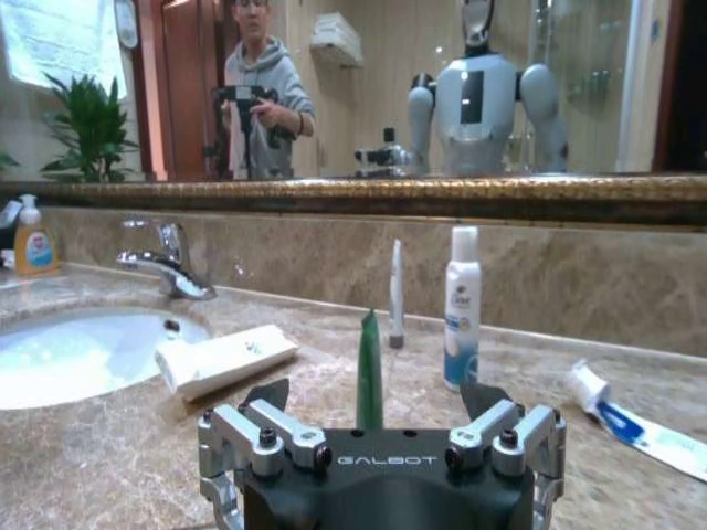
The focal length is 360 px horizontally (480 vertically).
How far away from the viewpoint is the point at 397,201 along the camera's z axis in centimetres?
60.7

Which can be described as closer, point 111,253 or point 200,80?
point 111,253

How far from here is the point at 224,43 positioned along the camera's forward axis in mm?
2327

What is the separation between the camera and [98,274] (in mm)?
935

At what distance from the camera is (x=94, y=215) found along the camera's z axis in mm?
975

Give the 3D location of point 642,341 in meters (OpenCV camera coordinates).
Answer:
(0.392, 0.071, 0.486)

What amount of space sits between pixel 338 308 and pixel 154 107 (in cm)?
253.4

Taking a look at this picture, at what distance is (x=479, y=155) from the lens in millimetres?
1285

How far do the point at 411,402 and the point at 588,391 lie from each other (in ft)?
0.576

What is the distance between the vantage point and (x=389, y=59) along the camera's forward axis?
9.946 feet

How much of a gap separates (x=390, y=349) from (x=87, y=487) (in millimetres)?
349

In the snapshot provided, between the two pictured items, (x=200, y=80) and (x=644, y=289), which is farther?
(x=200, y=80)

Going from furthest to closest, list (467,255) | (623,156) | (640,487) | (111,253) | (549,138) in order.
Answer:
1. (623,156)
2. (549,138)
3. (111,253)
4. (467,255)
5. (640,487)

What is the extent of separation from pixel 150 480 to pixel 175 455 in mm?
30

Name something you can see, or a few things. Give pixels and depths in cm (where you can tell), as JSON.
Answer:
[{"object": "dark green tube", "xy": [369, 370]}, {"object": "flat white bar", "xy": [227, 359], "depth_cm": 41.2}, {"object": "slim white vial", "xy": [397, 295], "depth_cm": 50.2}, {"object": "chrome faucet", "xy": [166, 258], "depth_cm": 70.5}, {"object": "white oval sink", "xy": [66, 359]}, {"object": "white-blue tube", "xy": [634, 424], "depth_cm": 34.5}]

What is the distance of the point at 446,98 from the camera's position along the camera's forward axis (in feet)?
4.329

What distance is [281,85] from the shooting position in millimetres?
1832

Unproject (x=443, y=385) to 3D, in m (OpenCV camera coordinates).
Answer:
(0.104, 0.101, 0.423)
